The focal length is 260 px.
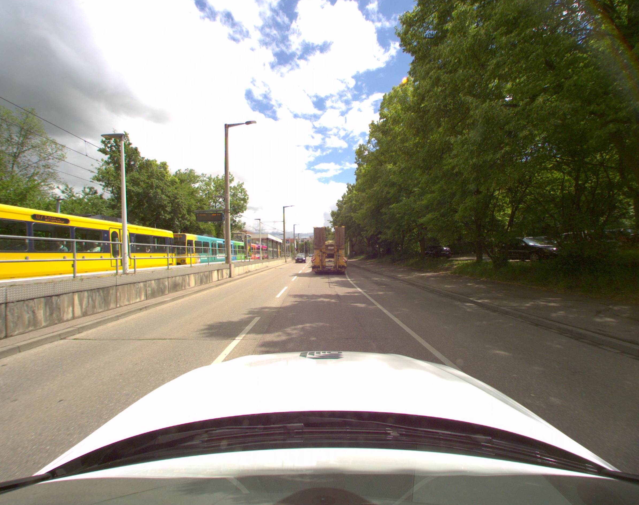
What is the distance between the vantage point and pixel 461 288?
9.94m

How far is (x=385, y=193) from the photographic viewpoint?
19.0 m

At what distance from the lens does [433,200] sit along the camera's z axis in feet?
40.7

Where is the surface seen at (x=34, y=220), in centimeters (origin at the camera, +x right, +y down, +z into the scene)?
(-1103, -121, 997)

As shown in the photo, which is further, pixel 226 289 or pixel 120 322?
pixel 226 289

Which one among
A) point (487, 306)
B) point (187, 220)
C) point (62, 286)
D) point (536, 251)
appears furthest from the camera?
point (187, 220)

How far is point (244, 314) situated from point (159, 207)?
26347mm

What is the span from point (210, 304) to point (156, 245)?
3.15m

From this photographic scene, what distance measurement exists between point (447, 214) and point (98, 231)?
668 inches

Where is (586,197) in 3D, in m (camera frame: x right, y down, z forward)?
(11.06, -2.26, 10.88)

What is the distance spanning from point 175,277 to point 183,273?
2.16 ft

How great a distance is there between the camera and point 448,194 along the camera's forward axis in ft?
38.9

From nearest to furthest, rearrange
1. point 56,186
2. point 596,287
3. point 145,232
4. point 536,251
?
point 596,287 → point 536,251 → point 145,232 → point 56,186

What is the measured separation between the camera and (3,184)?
52.1 ft

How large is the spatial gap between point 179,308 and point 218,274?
694 centimetres

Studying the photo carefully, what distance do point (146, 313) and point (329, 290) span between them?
6.45 m

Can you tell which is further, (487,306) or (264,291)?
(264,291)

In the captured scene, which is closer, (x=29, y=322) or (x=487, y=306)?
(x=29, y=322)

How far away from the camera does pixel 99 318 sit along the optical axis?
575 cm

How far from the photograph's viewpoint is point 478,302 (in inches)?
306

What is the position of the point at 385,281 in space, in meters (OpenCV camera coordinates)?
(3.57, 1.56, 14.15)

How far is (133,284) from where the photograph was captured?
7.50 meters

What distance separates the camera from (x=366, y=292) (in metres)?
10.1
